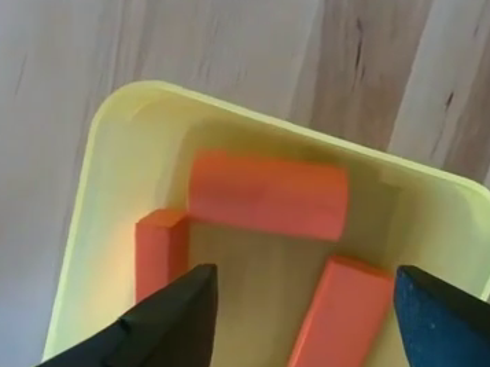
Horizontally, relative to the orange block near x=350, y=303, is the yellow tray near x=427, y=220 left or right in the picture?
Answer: right
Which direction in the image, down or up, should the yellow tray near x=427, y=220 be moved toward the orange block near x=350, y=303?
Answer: down
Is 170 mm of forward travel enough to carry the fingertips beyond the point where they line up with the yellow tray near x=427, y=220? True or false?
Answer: true
